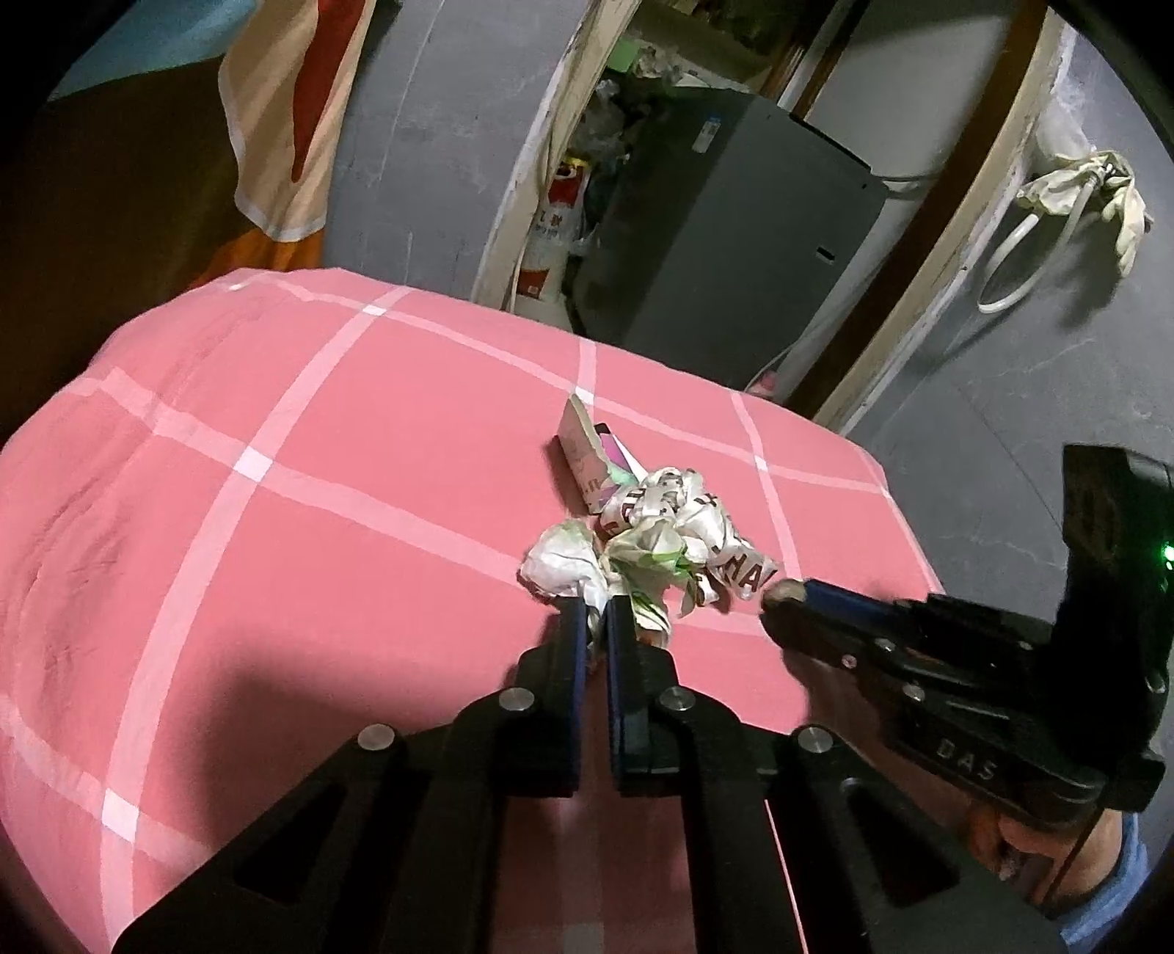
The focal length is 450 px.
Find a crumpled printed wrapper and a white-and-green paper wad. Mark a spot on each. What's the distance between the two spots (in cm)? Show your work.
Crumpled printed wrapper: at (683, 507), depth ≈ 14.6 cm
White-and-green paper wad: at (566, 562), depth ≈ 12.6 cm
Difference in the image plane ≈ 4.0 cm
Depth difference = 14.6 - 12.6 = 2.0 cm
Total distance = √(difference in the image plane² + depth difference²) = √(4.0² + 2.0²) = 4.5 cm
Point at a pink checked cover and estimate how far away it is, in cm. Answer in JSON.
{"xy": [294, 478], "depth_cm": 10.7}
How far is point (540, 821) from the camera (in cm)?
8.3
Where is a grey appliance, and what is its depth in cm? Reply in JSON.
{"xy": [727, 221], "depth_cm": 81.0}
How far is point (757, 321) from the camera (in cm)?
103.0
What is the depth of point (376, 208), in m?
0.417
